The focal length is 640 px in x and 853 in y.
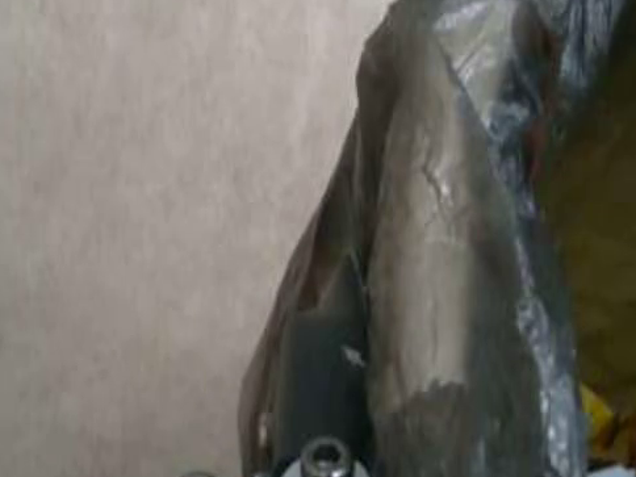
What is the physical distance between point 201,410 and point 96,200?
14.6 cm

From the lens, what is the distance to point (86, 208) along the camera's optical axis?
1.537 feet

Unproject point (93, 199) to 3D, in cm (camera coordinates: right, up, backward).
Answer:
(-16.5, 2.1, -47.2)

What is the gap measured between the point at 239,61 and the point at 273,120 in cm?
5.3

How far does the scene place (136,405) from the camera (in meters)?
0.420

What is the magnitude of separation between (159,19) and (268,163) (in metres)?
0.140

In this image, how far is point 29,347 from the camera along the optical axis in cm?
42.2

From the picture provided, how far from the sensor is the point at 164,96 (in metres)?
0.519

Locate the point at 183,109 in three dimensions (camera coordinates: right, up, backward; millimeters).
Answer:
(-107, 76, -516)

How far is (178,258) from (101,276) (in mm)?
54

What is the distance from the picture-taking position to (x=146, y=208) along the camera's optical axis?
0.476 meters

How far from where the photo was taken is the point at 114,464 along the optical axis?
0.402 m

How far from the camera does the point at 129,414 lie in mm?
417

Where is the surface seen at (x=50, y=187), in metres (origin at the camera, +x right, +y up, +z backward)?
(-0.197, 0.028, -0.471)

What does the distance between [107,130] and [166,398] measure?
0.172 meters

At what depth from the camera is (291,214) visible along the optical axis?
0.494m

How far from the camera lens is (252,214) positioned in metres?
0.489

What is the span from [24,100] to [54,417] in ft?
0.647

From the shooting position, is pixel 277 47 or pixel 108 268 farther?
pixel 277 47
